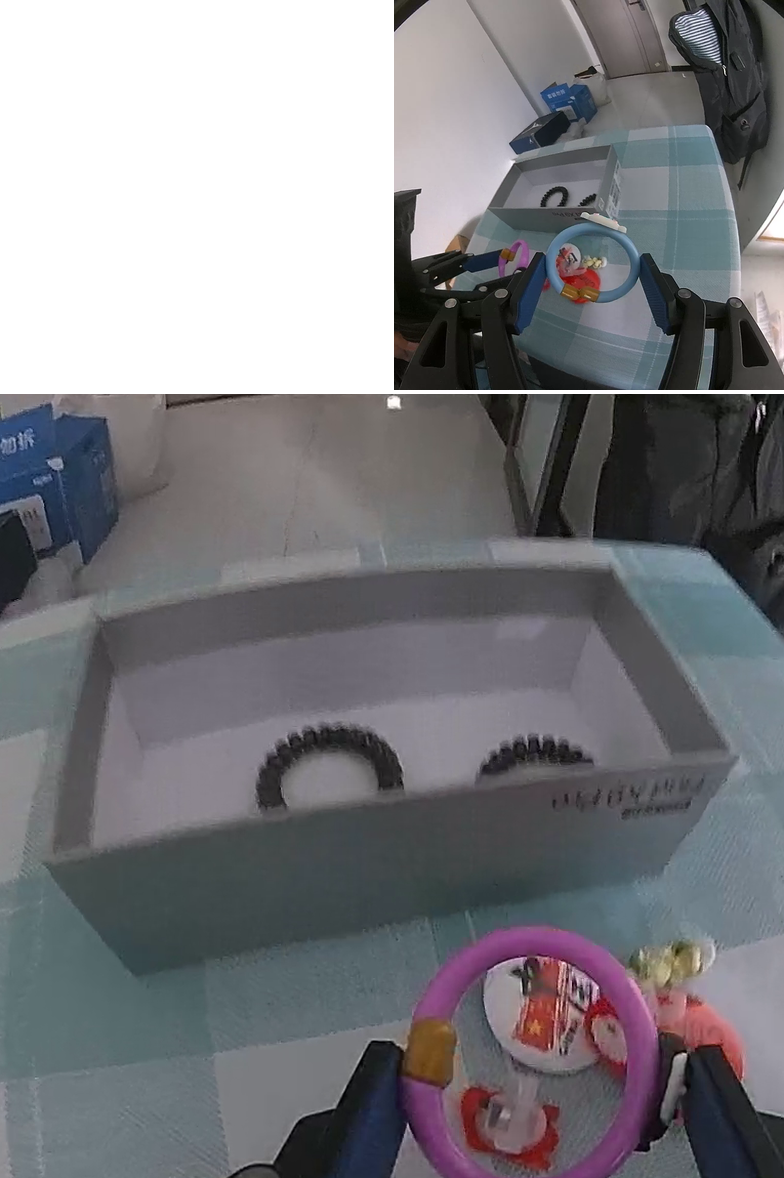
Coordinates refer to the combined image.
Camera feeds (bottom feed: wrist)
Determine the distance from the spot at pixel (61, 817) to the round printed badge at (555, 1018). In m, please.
0.144 m
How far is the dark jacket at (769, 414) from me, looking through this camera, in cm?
35.3 cm
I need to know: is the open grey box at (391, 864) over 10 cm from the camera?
Yes
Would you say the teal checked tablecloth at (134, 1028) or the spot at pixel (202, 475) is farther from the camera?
The spot at pixel (202, 475)
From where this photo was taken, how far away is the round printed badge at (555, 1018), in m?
0.163 m
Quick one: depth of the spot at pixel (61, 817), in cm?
14.6 cm
